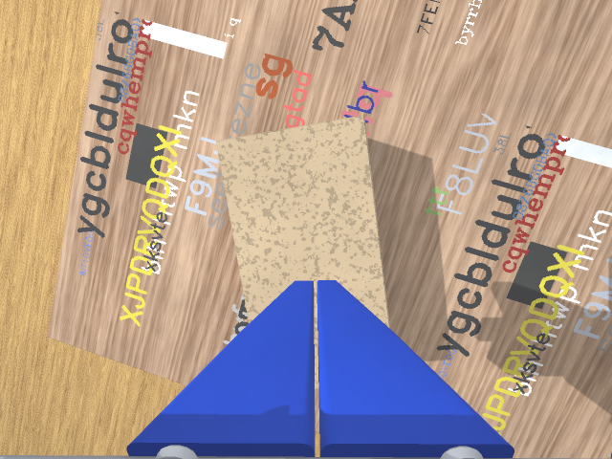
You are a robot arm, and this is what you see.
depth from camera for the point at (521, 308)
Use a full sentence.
The point at (521, 308) has a depth from the camera of 27.6 centimetres.
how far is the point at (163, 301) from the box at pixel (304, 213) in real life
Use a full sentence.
The point at (163, 301) lies at a distance from the box at pixel (304, 213) of about 19.4 centimetres.
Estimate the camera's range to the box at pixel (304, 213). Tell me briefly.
The depth of the box at pixel (304, 213) is 19.8 centimetres.
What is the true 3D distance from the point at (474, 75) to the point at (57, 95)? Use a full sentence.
The Euclidean distance from the point at (474, 75) to the point at (57, 95) measures 145.2 centimetres.
